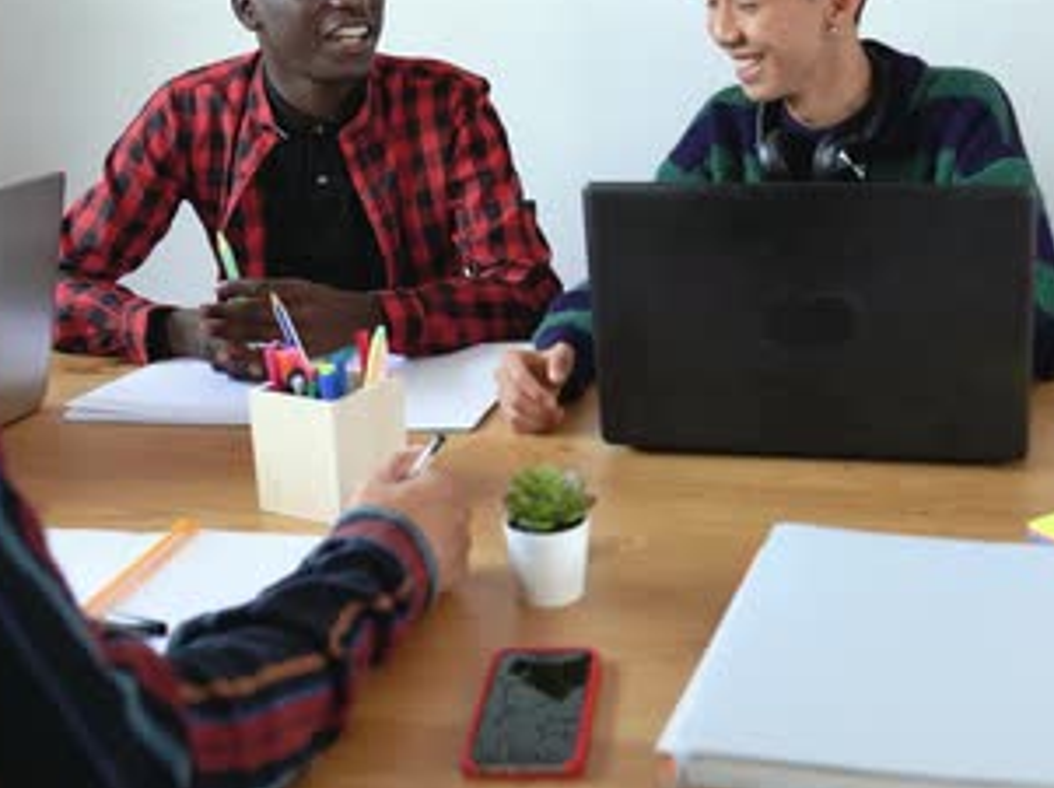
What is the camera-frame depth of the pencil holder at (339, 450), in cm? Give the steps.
Edge pixels: (251, 444), (410, 444)
Real span across the view ≈ 11.8 cm
Apparent span = 410 - 251 = 159 px
Focal length ≈ 1460 px
Depth = focal length * real span / apparent span = 1460 * 11.8 / 159 = 108.4 cm
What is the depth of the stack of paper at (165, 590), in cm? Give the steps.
Edge pixels: (52, 551), (318, 541)
Real span across the view ≈ 18.0 cm
Apparent span = sqrt((318 - 52)^2 + (551 - 541)^2) = 266 px
Depth = focal length * real span / apparent span = 1460 * 18.0 / 266 = 98.8 cm
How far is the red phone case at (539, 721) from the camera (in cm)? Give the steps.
Edge pixels: (472, 713), (595, 713)
Real span across the view ≈ 6.3 cm
Apparent span = 595 - 472 = 123 px
Depth = focal length * real span / apparent span = 1460 * 6.3 / 123 = 74.8 cm
